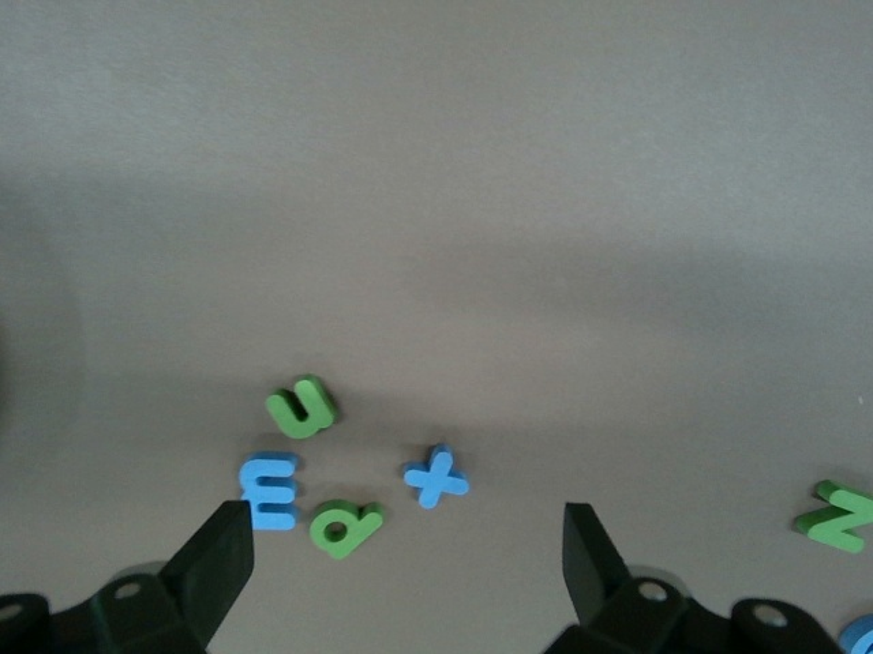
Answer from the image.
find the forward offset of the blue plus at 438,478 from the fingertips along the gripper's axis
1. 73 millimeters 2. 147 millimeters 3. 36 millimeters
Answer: 1
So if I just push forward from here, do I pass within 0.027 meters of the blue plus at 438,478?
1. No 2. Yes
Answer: 2
